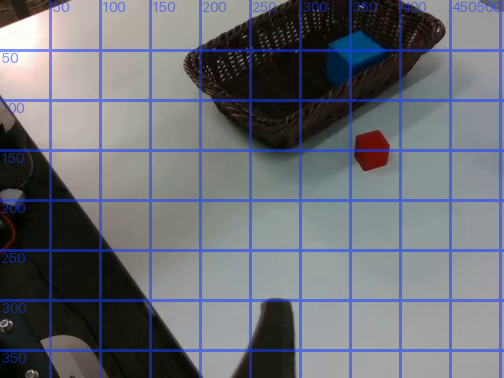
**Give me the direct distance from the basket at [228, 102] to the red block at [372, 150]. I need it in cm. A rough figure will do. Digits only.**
16

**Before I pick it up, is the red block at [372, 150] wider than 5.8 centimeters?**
Nope.

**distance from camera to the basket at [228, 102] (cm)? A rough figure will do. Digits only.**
53

